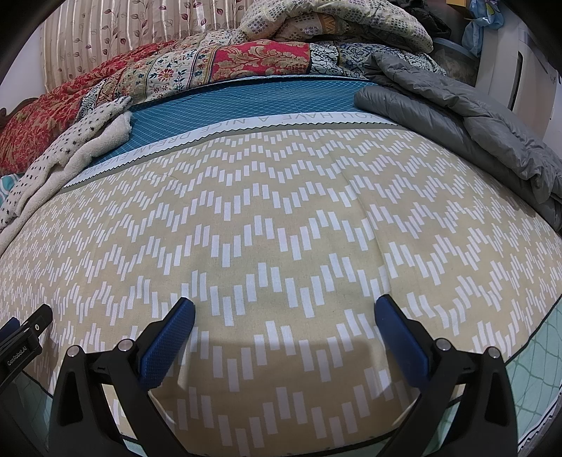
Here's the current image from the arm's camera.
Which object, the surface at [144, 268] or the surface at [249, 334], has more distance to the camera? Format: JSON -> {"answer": "surface at [144, 268]"}
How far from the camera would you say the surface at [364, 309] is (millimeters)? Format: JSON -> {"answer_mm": 99}
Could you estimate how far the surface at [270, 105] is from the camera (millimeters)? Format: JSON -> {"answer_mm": 288}
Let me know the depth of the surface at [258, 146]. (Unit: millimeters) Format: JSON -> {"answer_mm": 199}
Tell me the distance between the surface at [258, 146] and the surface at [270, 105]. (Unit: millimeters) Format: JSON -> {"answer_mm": 147}
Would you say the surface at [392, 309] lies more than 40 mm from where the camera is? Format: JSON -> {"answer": true}
